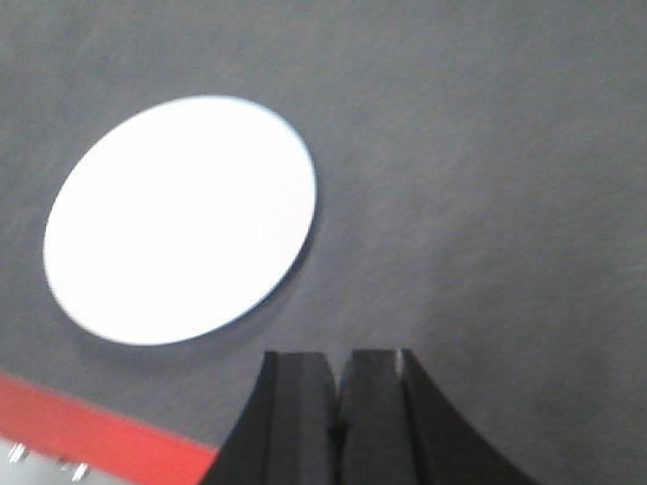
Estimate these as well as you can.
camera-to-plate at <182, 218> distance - 40.5 centimeters.
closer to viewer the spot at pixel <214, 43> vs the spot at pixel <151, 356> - The spot at pixel <151, 356>.
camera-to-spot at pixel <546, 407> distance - 30.8 centimeters.
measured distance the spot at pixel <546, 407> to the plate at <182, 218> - 25.7 centimeters.
